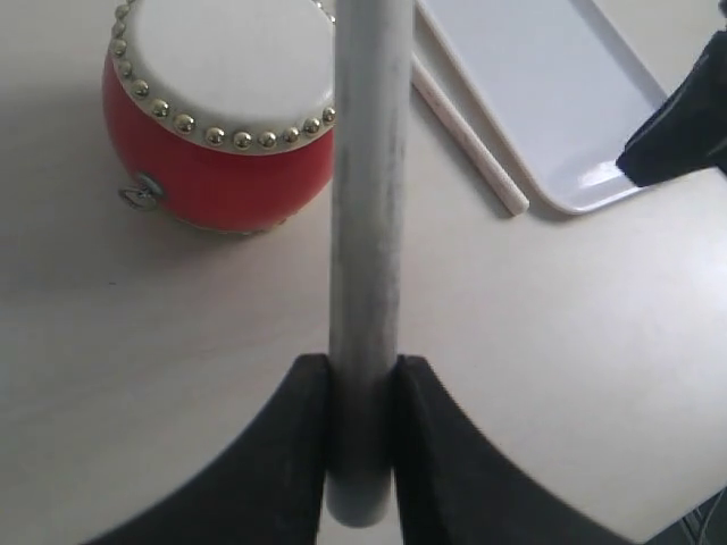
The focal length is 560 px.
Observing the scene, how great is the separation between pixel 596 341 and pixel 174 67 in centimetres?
31.7

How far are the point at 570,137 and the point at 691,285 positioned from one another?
14.8 centimetres

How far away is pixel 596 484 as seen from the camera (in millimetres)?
344

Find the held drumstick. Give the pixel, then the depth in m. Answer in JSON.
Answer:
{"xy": [370, 204], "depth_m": 0.099}

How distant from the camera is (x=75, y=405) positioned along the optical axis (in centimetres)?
29.0

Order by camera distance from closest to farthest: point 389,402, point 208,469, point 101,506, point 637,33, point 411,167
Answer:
1. point 208,469
2. point 389,402
3. point 101,506
4. point 411,167
5. point 637,33

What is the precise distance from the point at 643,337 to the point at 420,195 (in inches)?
7.36

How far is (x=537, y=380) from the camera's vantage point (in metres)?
0.364

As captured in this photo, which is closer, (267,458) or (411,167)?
(267,458)

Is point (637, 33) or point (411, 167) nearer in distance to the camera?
point (411, 167)

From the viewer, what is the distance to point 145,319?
31.8 cm

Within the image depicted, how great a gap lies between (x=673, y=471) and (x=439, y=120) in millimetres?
290

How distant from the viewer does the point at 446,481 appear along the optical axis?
72mm

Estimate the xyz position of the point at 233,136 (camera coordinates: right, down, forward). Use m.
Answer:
(-0.060, -0.052, 0.263)

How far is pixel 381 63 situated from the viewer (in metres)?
0.094

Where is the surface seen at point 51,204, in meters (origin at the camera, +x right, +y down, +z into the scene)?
(-0.182, -0.025, 0.332)

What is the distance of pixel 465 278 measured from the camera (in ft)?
1.258

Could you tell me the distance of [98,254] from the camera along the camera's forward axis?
32.6 centimetres
